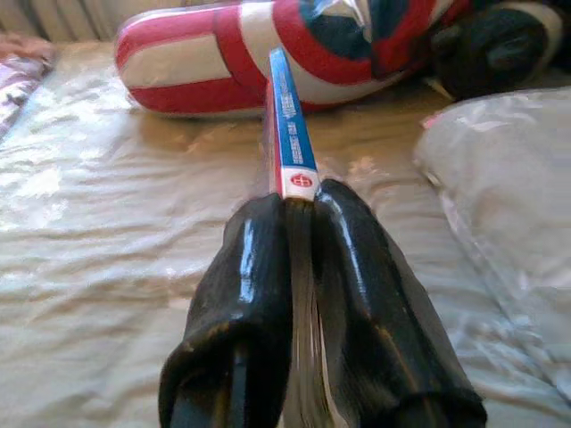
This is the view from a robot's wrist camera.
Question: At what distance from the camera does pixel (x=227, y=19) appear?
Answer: 0.644 metres

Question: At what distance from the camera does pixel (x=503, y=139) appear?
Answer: 0.425 metres

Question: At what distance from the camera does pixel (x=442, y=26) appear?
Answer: 0.638 metres

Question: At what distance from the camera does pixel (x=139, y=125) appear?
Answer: 0.782 metres

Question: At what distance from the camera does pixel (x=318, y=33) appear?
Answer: 0.614 metres

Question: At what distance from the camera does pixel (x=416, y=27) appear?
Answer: 0.633 metres

